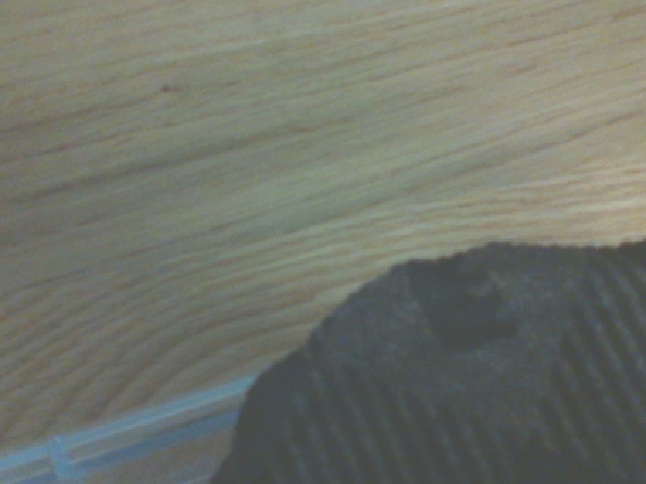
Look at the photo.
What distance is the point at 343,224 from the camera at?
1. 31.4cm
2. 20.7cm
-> 2
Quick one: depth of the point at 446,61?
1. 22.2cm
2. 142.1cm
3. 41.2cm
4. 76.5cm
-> 1
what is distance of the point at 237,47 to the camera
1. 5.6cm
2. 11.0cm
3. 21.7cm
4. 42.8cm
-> 3
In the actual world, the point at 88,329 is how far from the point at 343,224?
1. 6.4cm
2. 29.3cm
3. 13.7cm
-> 1
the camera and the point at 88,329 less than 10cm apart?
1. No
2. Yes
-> 1
